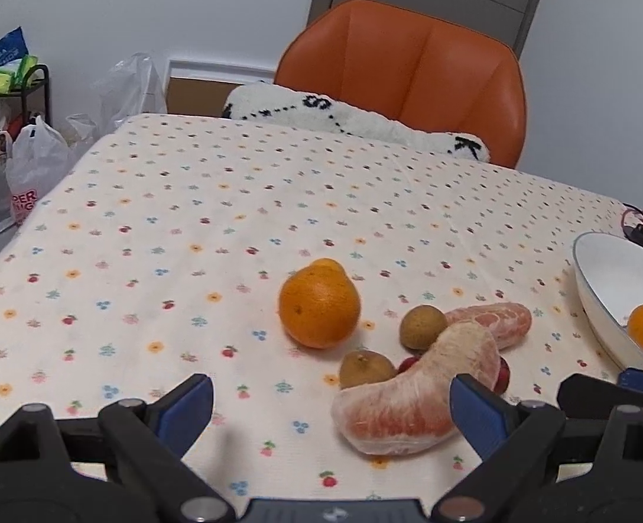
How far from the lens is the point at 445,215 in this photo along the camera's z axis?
38.6 cm

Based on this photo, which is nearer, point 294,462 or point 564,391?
point 564,391

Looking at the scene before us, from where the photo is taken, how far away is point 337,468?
0.567 ft

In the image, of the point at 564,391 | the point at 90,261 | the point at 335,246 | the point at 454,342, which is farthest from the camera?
the point at 335,246

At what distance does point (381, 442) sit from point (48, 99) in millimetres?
1871

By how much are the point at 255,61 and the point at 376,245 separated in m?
1.472

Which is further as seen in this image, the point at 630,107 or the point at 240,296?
the point at 630,107

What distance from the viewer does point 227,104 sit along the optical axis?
0.748m

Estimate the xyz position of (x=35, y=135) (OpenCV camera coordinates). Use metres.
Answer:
(-0.881, -0.392, 1.105)

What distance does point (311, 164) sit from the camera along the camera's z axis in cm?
40.8

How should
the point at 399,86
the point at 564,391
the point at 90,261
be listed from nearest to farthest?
the point at 564,391 < the point at 90,261 < the point at 399,86

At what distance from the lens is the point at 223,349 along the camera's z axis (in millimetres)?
213

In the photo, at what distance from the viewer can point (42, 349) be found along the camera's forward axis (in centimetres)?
18.3

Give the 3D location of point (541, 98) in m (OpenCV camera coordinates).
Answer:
(0.836, -0.633, 1.456)

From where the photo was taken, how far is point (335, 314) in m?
0.210

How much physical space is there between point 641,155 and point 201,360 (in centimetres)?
130.4

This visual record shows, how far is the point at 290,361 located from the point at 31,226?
20.1 cm

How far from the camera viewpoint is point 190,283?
24.7cm

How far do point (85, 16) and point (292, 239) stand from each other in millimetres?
1622

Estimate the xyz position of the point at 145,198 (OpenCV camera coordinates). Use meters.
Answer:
(-0.132, -0.048, 0.308)

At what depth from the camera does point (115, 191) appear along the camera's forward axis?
30.7cm

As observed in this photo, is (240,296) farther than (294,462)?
Yes

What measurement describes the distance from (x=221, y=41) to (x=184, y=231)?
4.825ft
